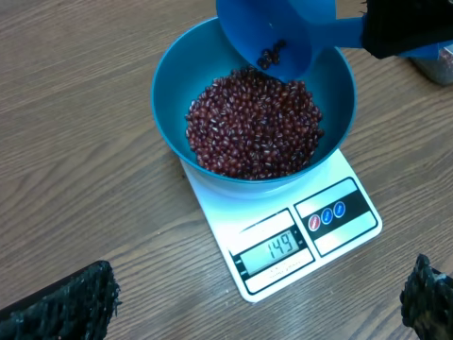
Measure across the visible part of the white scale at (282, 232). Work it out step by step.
True size ≈ 15.2 cm
Edge pixels: (213, 234), (350, 166)
Size in the image = √((350 − 213)² + (234 − 166)²) = 153 px
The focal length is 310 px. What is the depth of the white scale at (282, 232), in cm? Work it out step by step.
Depth = focal length × true size / size in the image = 310 × 15.2 / 153 = 30.8 cm
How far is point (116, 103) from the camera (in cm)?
35.8
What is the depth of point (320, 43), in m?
0.20
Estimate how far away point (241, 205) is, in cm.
29.5
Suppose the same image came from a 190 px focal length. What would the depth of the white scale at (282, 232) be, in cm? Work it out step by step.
Depth = focal length × true size / size in the image = 190 × 15.2 / 153 = 18.9 cm
